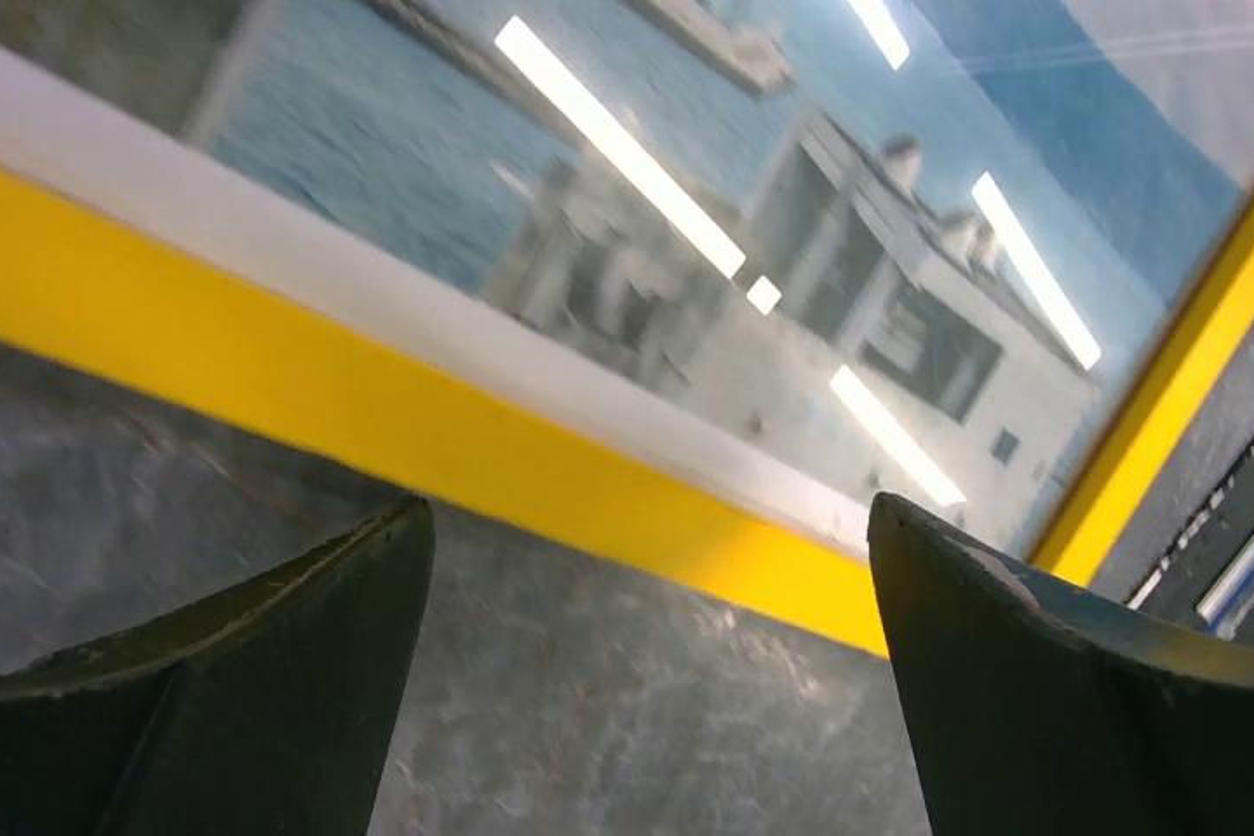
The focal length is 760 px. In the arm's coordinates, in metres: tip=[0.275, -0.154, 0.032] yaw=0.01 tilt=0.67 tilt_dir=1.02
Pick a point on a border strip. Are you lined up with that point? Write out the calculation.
Border strip: pixel (1253, 256)
Going straight down, the gripper lands at: (626, 491)
Gap right in the picture: about 0.198 m
Gap up in the picture: about 0.039 m
Picture right, in the arm's axes = (cos(yaw), sin(yaw)) = (cos(0.01), sin(0.01)) = (1.000, 0.010)
Picture up, in the arm's axes = (-sin(yaw), cos(yaw)) = (-0.010, 1.000)
Move = gap right * picture right + gap up * picture up = 0.198 * (1.000, 0.010) + 0.039 * (-0.010, 1.000) = (0.198, 0.041) m
New position = tip + move = (0.275, -0.154) + (0.198, 0.041) = (0.473, -0.113) m
Length of the move = sqrt(0.198^2 + 0.041^2) = 0.202 m
Lined up (within 0.02 m)? 0.202 >= 0.02, so no
